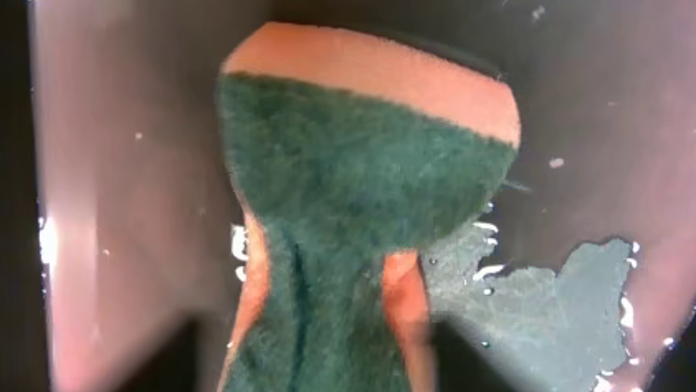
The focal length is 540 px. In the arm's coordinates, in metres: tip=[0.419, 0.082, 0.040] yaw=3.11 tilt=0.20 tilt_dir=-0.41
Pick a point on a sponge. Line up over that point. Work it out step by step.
Sponge: at (371, 129)
Spot straight below the gripper: (327, 294)
Error right in the picture ≈ 0.007 m
Error up in the picture ≈ 0.035 m
Picture right, in the arm's axes = (cos(yaw), sin(yaw)) = (cos(3.11), sin(3.11)) = (-1.000, 0.032)
Picture up, in the arm's axes = (-sin(yaw), cos(yaw)) = (-0.032, -1.000)
Move = error right × picture right + error up × picture up = 0.007 × (-1.000, 0.032) + 0.035 × (-0.032, -1.000) = (-0.008, -0.035) m
Target = tip + move = (0.419, 0.082) + (-0.008, -0.035) = (0.411, 0.047) m
Length of the move = √((-0.008)² + (-0.035)²) = 0.036 m
Lined up already (within 0.02 m)? 0.036 ≥ 0.02, so no
